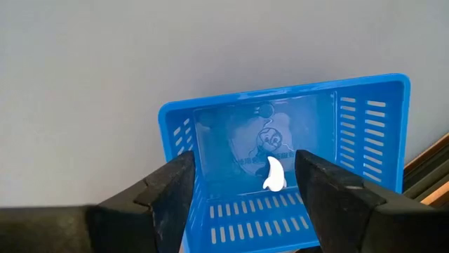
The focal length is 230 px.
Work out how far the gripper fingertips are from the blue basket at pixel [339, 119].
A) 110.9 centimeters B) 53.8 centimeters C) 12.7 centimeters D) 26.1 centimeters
C
